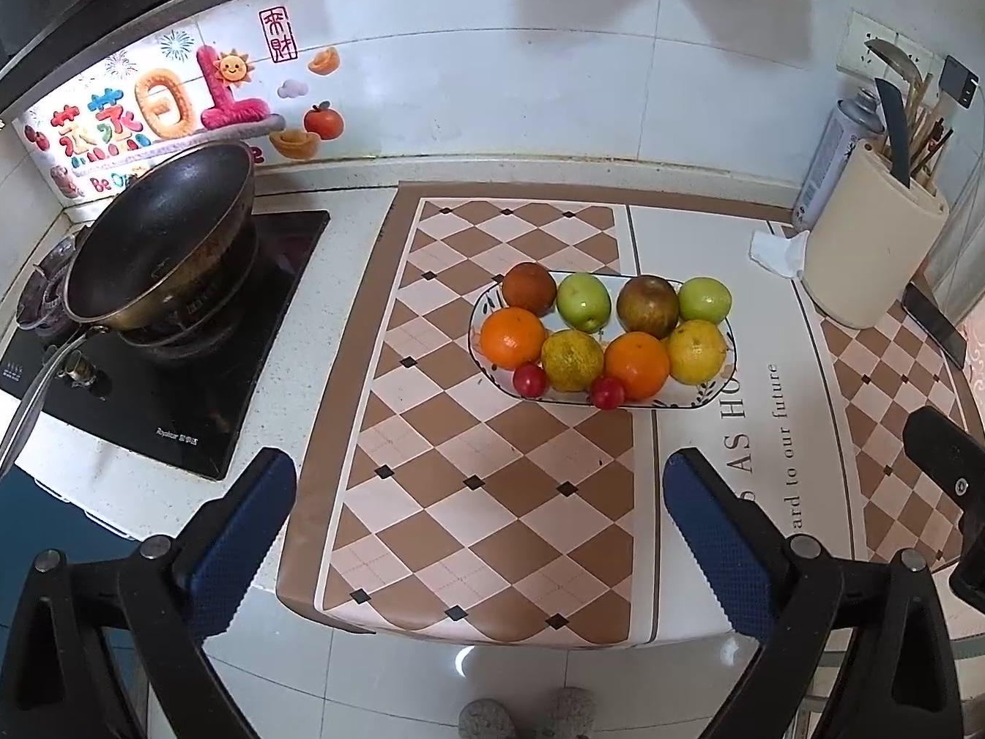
<question>Looking at the green apple at 581,299, how wide is it? Use millimeters.</question>
<answer>Probably around 60 mm.</answer>
<question>Checking: how far is the green apple at 581,299 from my camera right now? Use millimeters.</question>
<answer>426 mm.</answer>
<question>i need the depth for the white tissue at 776,253
Use millimeters.</question>
<answer>That's 505 mm.</answer>
